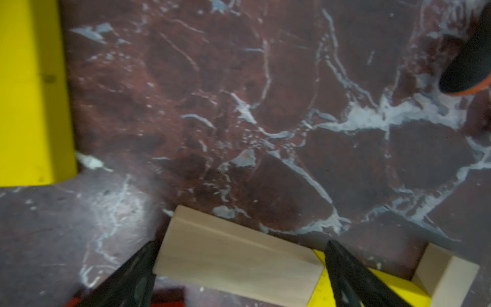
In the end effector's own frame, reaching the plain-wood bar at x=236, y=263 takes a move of 0.3 cm left, 0.1 cm down and 0.7 cm back.
